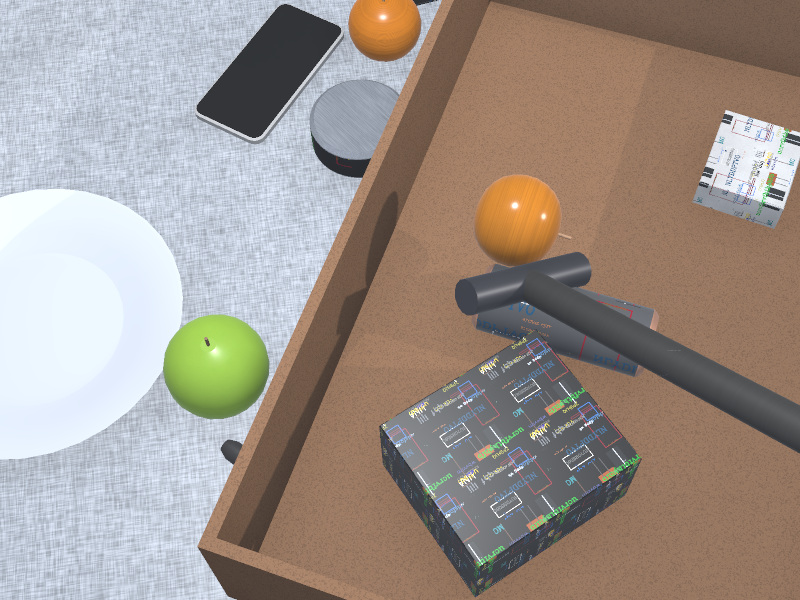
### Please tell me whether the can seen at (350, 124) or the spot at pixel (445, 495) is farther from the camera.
Comparing how far the can seen at (350, 124) and the spot at pixel (445, 495) are from the camera, the farther is the can seen at (350, 124).

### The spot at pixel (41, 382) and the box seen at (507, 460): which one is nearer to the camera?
The nearer to the camera, of the spot at pixel (41, 382) and the box seen at (507, 460), is the box seen at (507, 460).

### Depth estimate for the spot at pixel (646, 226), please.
In camera coordinates, the spot at pixel (646, 226) has a depth of 0.928 m.

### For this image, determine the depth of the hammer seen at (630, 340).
Relative to the camera, the hammer seen at (630, 340) sits at a depth of 0.736 m.

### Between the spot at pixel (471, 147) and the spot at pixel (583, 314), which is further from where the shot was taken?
Ranking the spot at pixel (583, 314) and the spot at pixel (471, 147) by depth, the farther comes out as the spot at pixel (471, 147).

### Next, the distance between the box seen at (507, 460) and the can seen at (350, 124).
The actual distance between the box seen at (507, 460) and the can seen at (350, 124) is close to 0.340 m.

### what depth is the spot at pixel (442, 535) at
Seen from the camera, the spot at pixel (442, 535) lies at a depth of 0.771 m.

